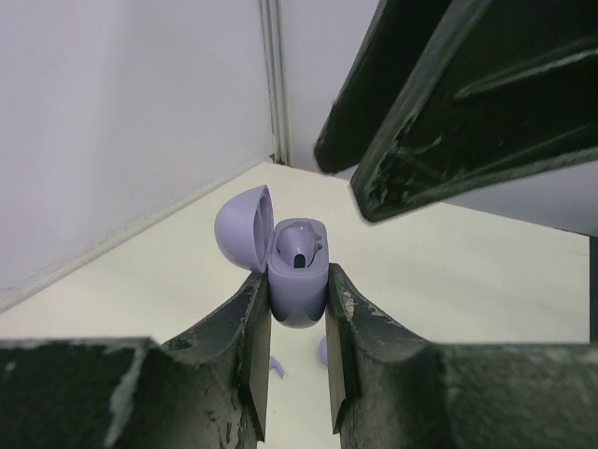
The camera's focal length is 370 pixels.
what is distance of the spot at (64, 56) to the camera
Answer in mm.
about 504 mm
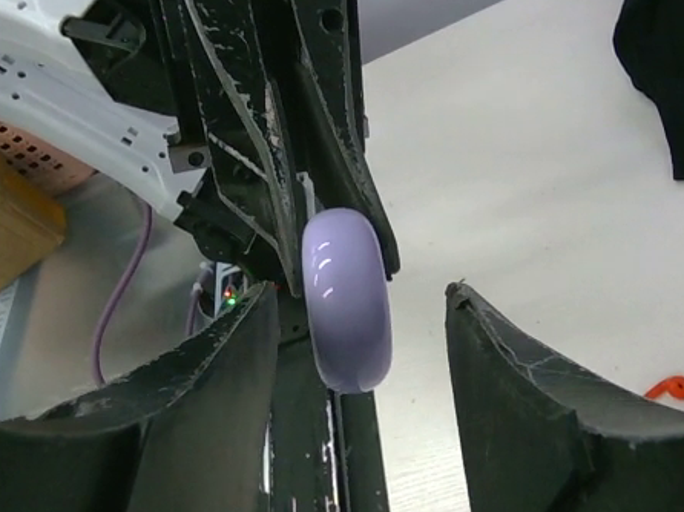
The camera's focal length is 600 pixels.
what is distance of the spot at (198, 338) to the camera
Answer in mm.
about 109 mm
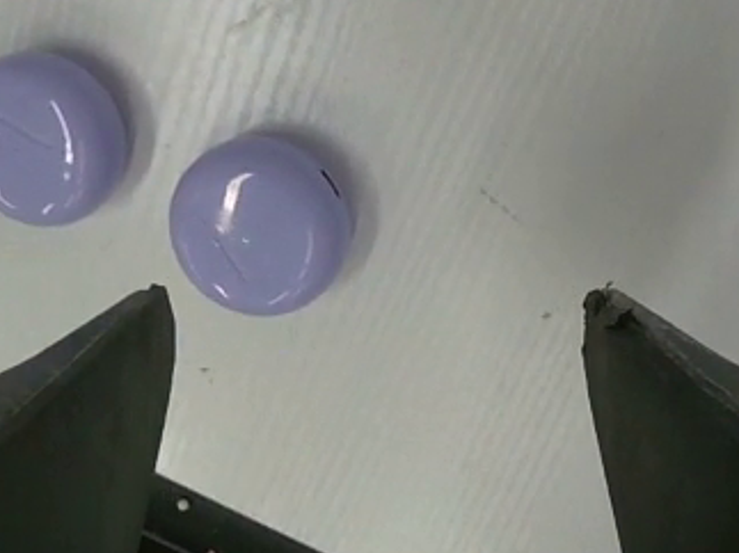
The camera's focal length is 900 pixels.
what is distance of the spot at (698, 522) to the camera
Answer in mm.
about 98 mm
